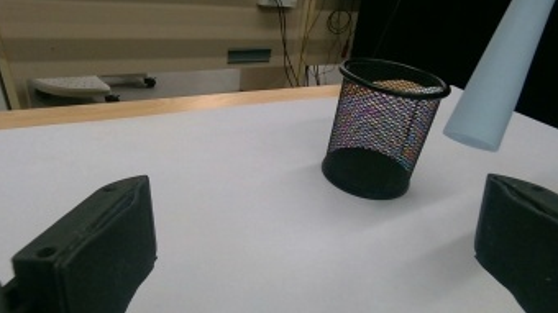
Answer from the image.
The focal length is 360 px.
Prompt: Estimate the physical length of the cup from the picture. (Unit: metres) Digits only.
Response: 0.124

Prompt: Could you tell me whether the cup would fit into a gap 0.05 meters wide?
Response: no

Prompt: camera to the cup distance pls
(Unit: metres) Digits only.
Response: 0.255

